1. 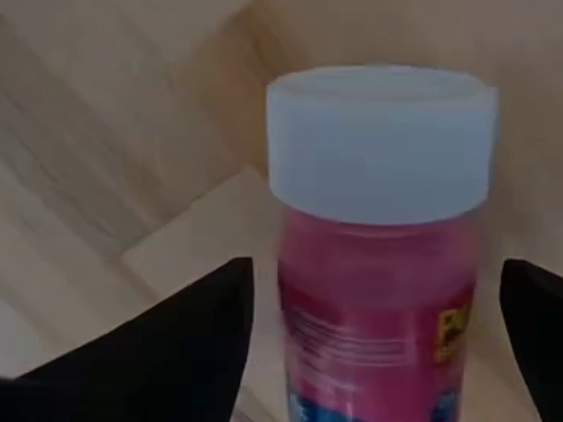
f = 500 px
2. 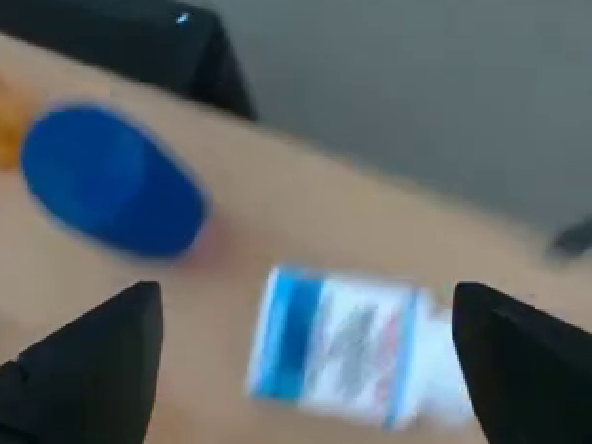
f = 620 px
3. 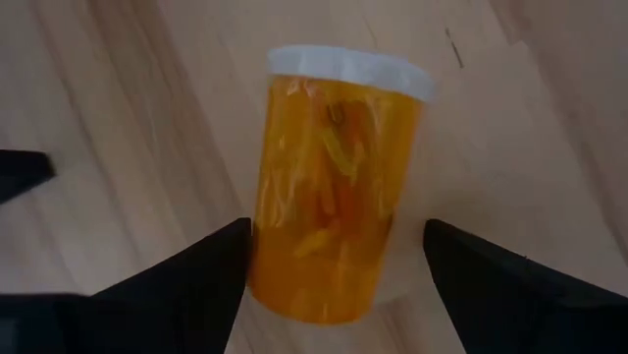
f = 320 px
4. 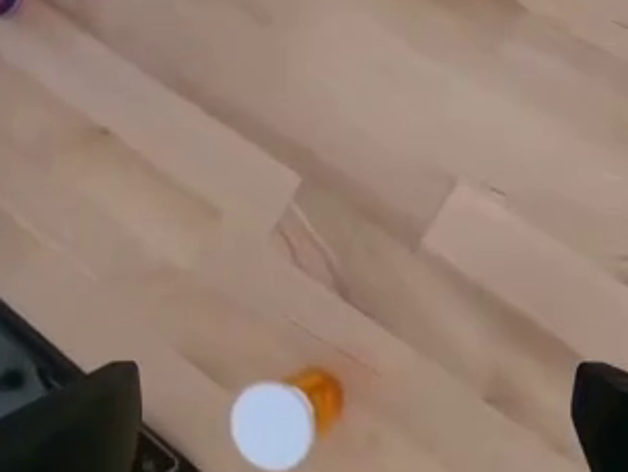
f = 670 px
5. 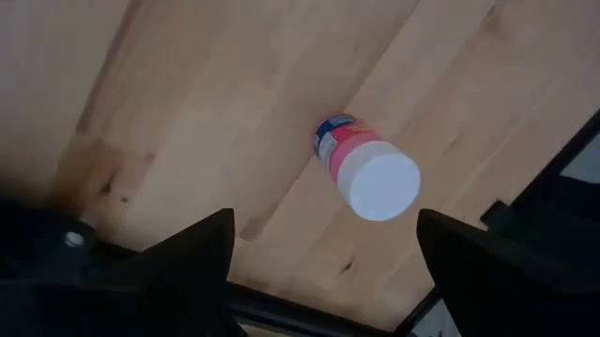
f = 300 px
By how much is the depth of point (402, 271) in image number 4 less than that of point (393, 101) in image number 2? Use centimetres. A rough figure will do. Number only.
93
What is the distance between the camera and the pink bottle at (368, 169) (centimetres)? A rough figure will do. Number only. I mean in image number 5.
15
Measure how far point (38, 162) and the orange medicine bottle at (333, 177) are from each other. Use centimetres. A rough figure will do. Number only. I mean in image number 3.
13
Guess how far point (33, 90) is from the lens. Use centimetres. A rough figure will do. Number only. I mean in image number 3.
13
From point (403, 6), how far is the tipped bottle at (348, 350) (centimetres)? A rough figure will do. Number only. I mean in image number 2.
127
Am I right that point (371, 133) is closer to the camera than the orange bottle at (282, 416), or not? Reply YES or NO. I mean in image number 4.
NO.
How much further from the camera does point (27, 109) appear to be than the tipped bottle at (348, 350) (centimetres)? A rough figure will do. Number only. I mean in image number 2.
6
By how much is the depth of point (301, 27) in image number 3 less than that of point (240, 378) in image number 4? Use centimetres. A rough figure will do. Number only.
30
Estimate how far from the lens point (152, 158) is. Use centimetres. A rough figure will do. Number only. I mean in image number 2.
19
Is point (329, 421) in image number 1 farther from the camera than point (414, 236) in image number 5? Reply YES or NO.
NO.
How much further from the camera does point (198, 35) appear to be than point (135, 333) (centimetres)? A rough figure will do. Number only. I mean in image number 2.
74
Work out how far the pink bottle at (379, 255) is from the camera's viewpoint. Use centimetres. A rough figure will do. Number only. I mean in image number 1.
8
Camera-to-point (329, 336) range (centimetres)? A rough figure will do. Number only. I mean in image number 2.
22
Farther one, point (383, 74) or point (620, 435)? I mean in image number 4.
point (383, 74)
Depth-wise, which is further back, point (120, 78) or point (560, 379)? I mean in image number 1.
point (120, 78)
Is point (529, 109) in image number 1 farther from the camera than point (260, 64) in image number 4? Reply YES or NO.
NO.
